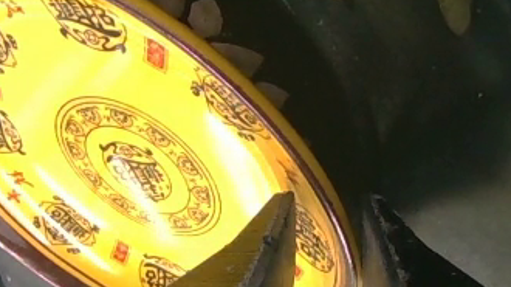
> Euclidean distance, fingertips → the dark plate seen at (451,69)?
4.7 centimeters
